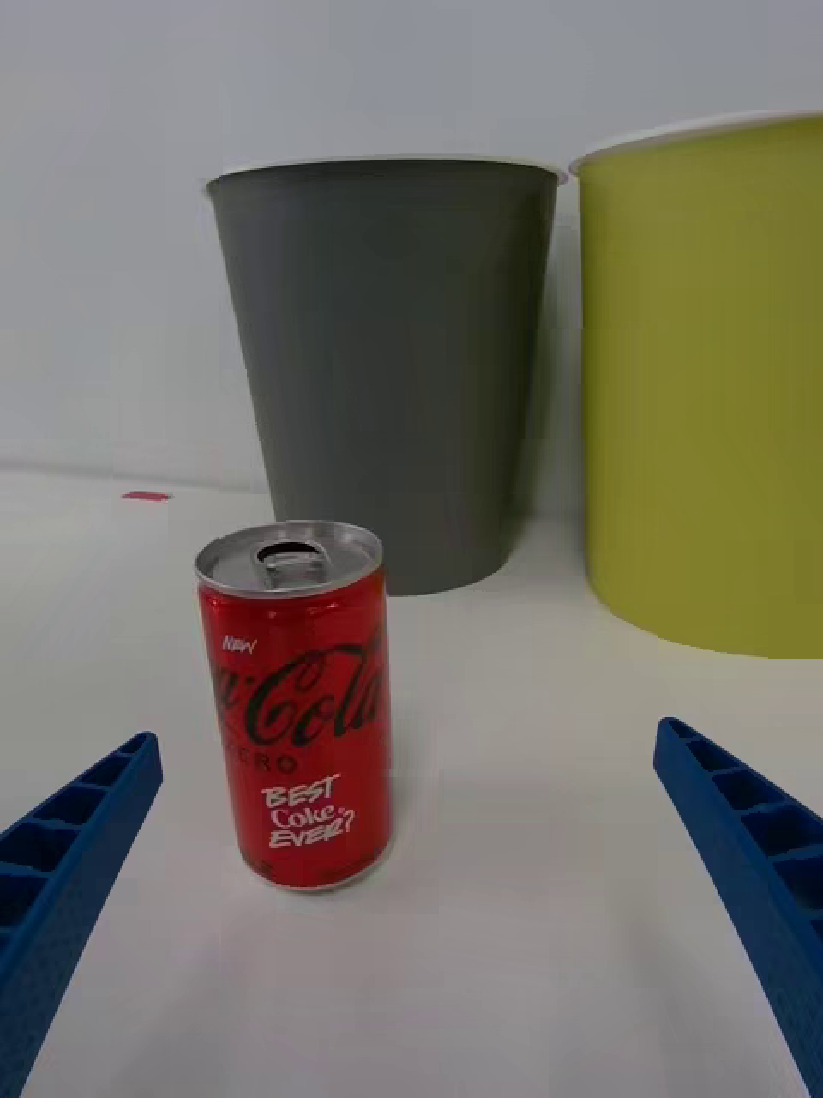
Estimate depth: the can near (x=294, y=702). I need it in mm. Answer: Looks like 176 millimeters.
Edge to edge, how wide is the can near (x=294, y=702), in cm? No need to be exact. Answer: Maybe 5 centimeters.
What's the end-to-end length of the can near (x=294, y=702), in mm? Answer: around 109 millimeters
